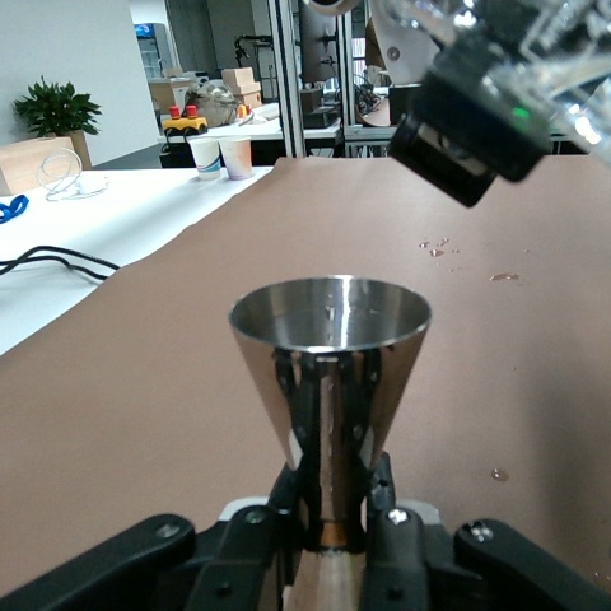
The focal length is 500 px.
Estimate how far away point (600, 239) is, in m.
0.647
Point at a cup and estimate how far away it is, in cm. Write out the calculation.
Position in the image: (236, 147)
Endpoints: (235, 136), (235, 178)
Size in pixels = 178 - 136 = 42 px
Actual size ≈ 9.1 cm
Depth = focal length * actual size / size in pixels = 500 * 9.1 / 42 = 108.3 cm
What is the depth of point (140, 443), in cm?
33.8
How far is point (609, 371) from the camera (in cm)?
38.8
